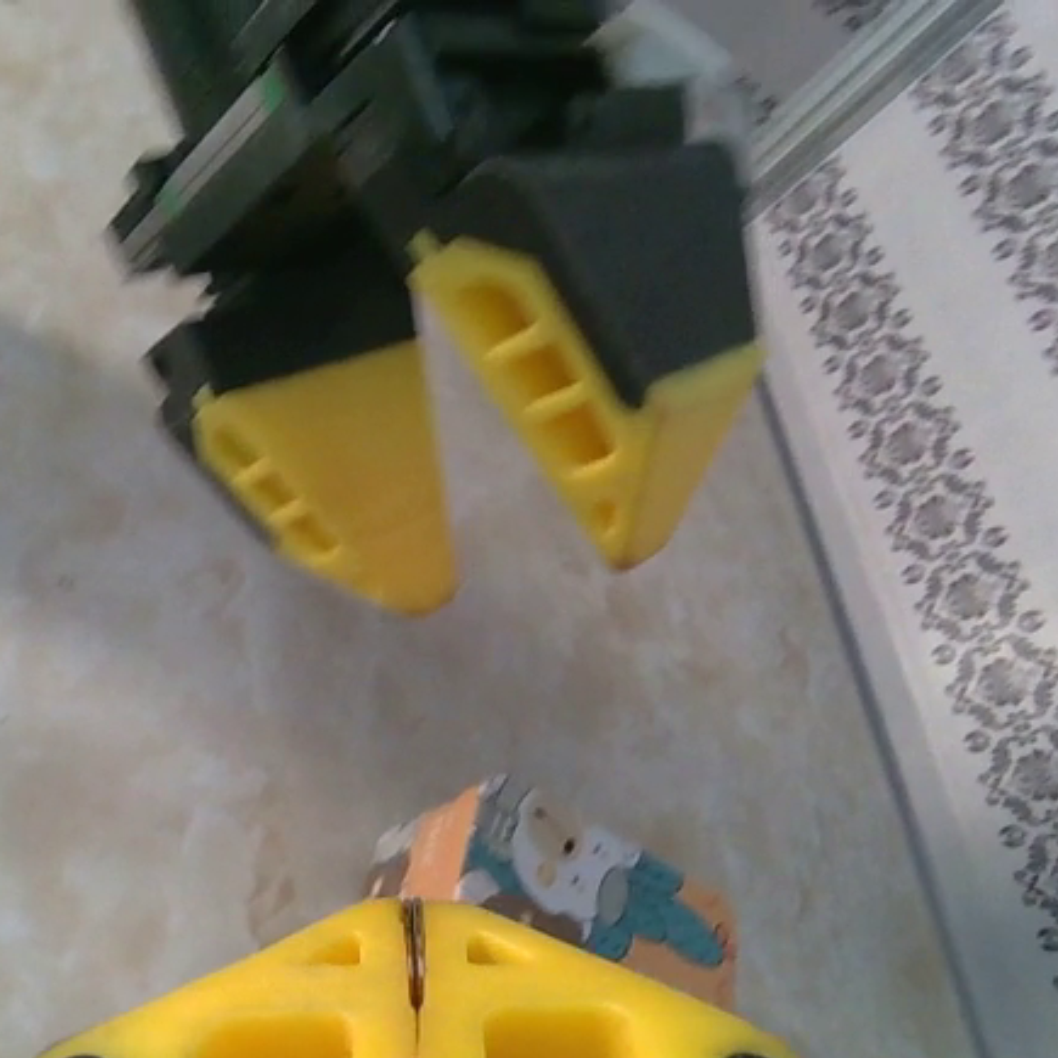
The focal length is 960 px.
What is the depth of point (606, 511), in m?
0.155
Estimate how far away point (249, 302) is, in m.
0.189
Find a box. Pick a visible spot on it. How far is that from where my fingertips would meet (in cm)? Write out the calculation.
Where the fingertips would meet: pixel (408, 955), depth ~ 9.3 cm
Box: pixel (502, 850), depth ~ 32.7 cm
Forward = object depth - fingertip depth = 32.7 - 9.3 = 23.4 cm
Right of the fingertips ~ 3.4 cm
Down from the fingertips ~ 5.2 cm
Straight-line distance = sqrt(forward**2 + right**2 + down**2) = sqrt(23.4**2 + 3.4**2 + 5.2**2) = 24.2 cm
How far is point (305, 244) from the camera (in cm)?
18.3
